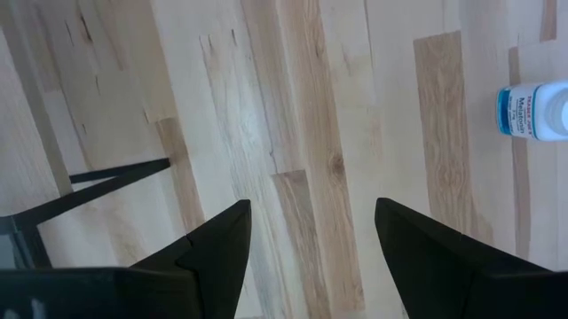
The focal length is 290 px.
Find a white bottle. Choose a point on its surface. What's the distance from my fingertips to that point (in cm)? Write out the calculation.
Where the fingertips would meet: at (313, 212), depth ≈ 11.0 cm
White bottle: at (531, 103), depth ≈ 24.8 cm
Ahead = object depth - fingertip depth = 24.8 - 11.0 = 13.8 cm
Right of the fingertips ≈ 20.3 cm
Down from the fingertips ≈ -7.1 cm
Total distance = sqrt(ahead^2 + right^2 + down^2) = sqrt(13.8^2 + 20.3^2 + (-7.1)^2) = 25.6 cm
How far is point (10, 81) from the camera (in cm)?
18.3
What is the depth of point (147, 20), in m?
0.310
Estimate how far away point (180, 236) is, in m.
0.360
